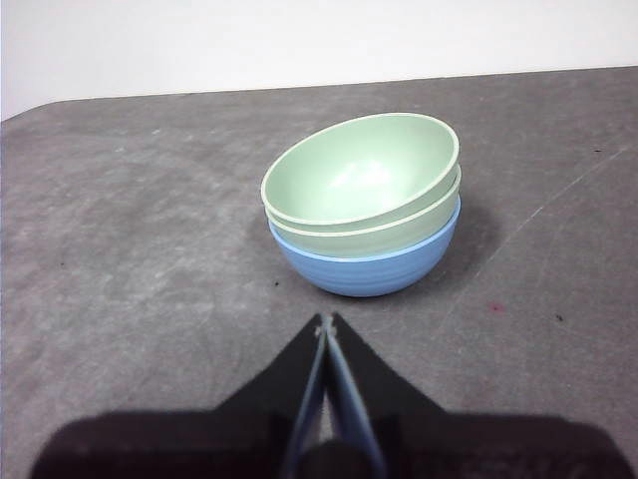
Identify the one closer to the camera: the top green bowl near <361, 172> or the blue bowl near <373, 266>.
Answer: the blue bowl
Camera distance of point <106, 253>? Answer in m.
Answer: approximately 0.422 metres
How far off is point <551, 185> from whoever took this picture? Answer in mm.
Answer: approximately 405 millimetres
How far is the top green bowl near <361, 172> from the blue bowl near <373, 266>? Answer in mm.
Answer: approximately 123 millimetres
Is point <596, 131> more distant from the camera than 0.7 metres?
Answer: no
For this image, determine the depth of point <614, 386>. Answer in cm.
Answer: approximately 23.7 centimetres
